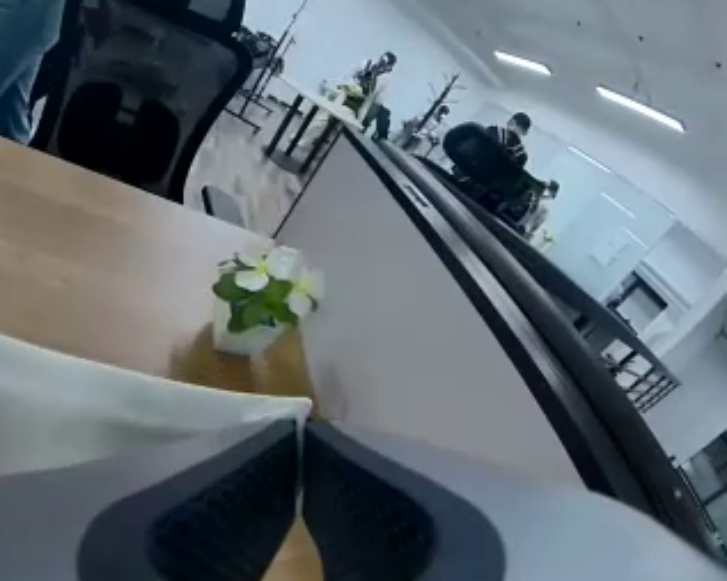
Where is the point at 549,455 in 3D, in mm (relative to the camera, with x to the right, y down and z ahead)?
(128, 113, 221)

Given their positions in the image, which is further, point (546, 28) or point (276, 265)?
point (546, 28)

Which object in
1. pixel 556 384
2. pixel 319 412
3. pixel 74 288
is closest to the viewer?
pixel 556 384

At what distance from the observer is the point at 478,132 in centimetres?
92.3

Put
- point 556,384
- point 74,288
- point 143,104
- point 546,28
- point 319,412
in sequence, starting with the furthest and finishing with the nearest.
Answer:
1. point 546,28
2. point 143,104
3. point 319,412
4. point 74,288
5. point 556,384

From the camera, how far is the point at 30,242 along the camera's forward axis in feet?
0.93

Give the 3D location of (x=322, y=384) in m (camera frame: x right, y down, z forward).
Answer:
(-0.050, 0.120, 0.435)

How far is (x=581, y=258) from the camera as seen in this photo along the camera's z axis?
4303 millimetres

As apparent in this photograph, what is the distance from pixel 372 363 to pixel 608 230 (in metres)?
4.96

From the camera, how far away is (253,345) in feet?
1.27

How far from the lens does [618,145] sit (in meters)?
4.14

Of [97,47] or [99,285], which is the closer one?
[99,285]

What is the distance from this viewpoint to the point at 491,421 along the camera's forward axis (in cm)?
26.1

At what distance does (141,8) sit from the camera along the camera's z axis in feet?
1.95

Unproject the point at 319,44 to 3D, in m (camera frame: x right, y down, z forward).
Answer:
(-0.506, -3.364, 4.058)

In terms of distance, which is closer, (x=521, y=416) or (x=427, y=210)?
(x=521, y=416)

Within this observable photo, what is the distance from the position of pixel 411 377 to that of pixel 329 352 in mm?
142

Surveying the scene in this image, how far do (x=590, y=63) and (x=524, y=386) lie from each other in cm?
558.3

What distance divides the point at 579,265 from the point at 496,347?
192.25 inches

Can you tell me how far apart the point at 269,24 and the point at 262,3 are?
30.9cm

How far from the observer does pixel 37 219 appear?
30.7 centimetres

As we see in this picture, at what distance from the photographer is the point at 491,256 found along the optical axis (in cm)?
38.0

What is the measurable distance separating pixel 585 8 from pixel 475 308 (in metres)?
4.76
